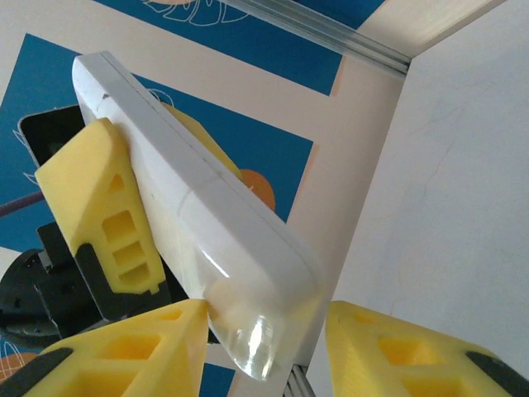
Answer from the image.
alignment move for the remote control at column 207, row 223 (metres)? Count right and down as positive.
-0.014, -0.035
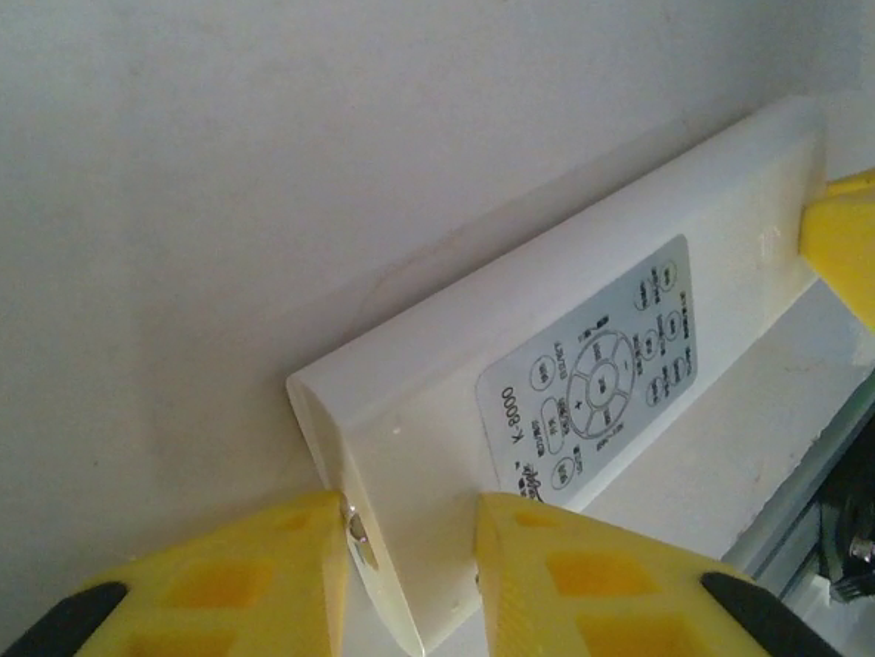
alignment move for the grey sticker at column 597, row 376 (metres)? Positive means right and down.
0.035, -0.012
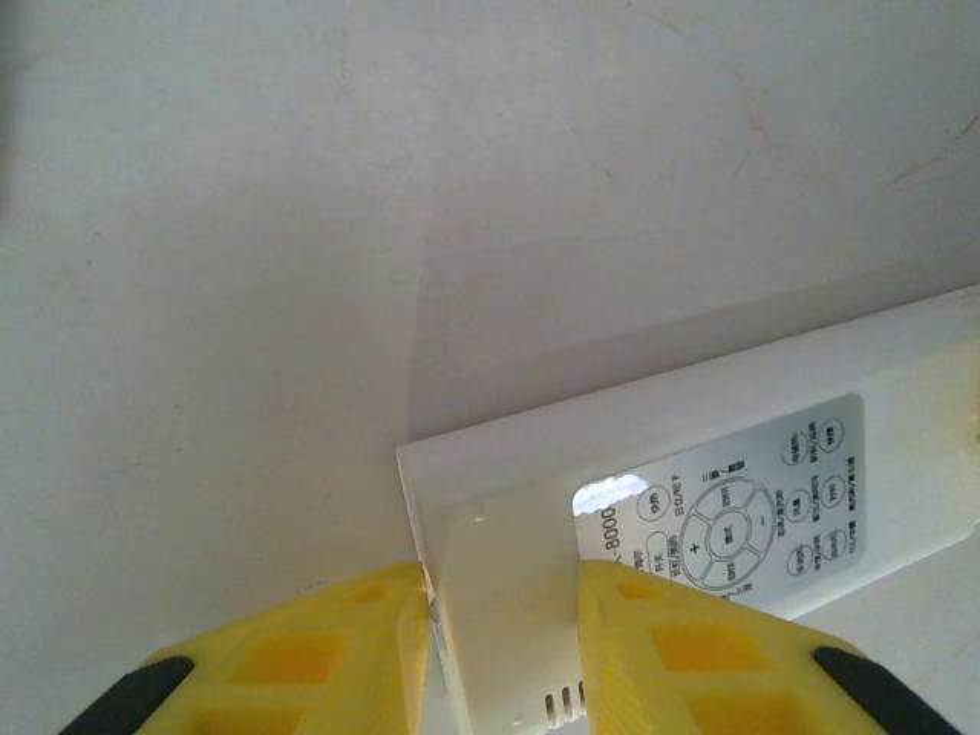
alignment move for the remote control at column 689, row 490 (metres)? Use signs: + is right and down.
0.030, -0.012
